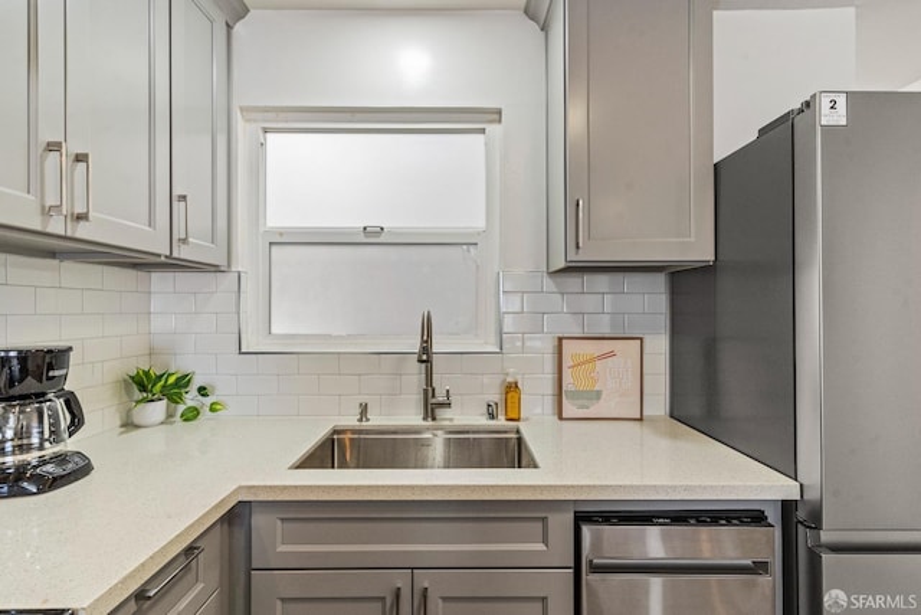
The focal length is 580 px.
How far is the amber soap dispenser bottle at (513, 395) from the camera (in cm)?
206.9
